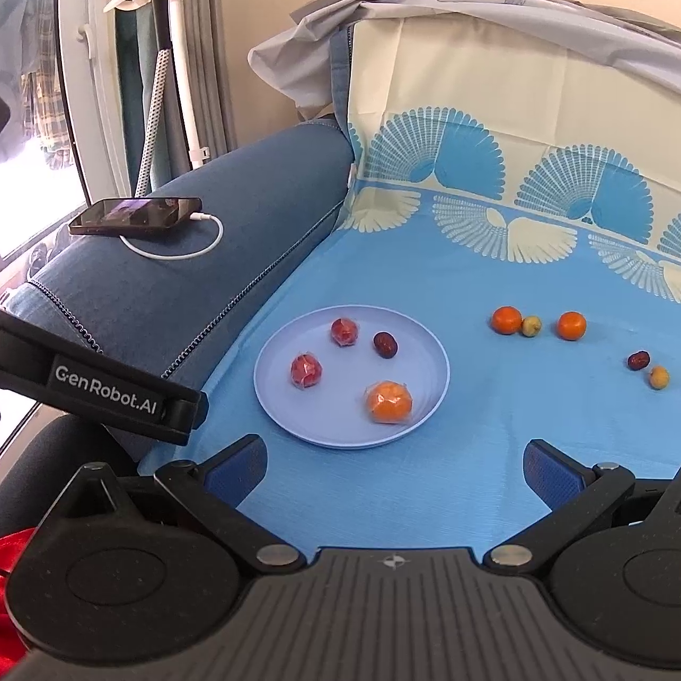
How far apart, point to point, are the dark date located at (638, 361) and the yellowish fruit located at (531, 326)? About 14.9 centimeters.
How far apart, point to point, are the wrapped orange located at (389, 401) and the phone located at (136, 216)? About 34.1 centimeters.
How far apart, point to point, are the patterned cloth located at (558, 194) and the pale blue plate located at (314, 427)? About 60.6 centimeters.
